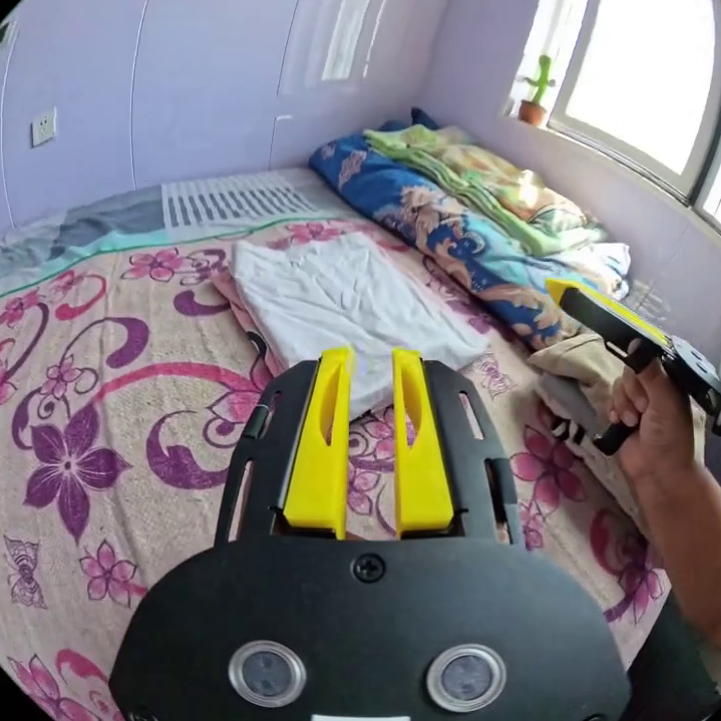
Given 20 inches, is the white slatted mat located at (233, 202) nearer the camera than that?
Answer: no
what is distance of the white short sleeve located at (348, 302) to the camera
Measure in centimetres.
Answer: around 65.9 centimetres
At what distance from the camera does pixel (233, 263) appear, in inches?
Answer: around 28.3 inches
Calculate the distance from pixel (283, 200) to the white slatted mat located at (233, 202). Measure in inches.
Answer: around 8.6 inches
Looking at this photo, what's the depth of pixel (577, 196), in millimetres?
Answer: around 960 millimetres
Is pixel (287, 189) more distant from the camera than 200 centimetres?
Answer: no
